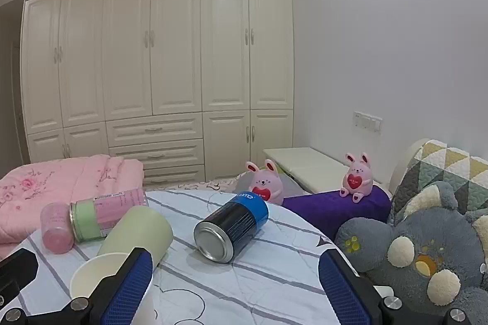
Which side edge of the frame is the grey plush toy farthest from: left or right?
left

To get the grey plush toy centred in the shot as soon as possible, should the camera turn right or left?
right

